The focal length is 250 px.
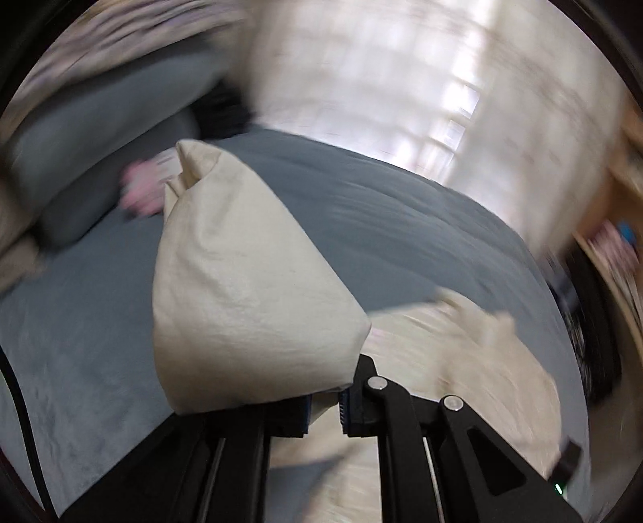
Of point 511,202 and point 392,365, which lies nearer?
point 392,365

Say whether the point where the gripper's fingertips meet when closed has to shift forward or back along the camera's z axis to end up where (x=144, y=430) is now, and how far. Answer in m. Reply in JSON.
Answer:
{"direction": "forward", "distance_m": 0.069}

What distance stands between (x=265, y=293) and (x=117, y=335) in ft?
1.22

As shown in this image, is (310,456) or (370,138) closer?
(310,456)

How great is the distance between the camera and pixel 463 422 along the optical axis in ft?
0.17

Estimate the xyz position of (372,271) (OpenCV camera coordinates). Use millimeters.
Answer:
(110, -2, 516)

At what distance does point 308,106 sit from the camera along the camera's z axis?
1.01 m

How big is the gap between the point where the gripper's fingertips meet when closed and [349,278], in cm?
36.3

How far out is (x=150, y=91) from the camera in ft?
1.09

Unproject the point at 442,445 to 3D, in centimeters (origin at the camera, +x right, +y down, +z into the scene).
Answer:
(3.4, 4.8, 5.0)

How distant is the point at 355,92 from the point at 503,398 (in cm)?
124.4

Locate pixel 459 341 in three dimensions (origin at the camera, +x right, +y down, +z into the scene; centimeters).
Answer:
(25.4, 12.6, 38.7)

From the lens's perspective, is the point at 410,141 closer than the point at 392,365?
No

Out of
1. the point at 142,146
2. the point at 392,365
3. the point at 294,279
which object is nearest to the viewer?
the point at 294,279

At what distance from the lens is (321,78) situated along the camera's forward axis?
897 millimetres

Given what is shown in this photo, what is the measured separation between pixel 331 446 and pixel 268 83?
1.36 metres

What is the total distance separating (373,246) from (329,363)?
53.2cm

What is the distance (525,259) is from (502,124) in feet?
2.14

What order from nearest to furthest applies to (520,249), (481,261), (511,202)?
(481,261) < (520,249) < (511,202)

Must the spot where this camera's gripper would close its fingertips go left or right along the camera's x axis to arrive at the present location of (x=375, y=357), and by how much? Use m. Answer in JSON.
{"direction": "right", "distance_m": 0.081}

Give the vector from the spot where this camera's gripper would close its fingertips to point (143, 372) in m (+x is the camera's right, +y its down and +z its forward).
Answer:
(-0.240, 0.101, 0.123)

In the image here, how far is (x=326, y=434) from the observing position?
0.24 metres

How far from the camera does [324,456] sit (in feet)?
0.76

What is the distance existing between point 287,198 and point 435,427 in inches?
24.62

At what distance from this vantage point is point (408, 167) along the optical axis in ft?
3.73

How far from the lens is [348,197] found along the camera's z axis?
2.312ft

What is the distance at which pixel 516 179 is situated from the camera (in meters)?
0.93
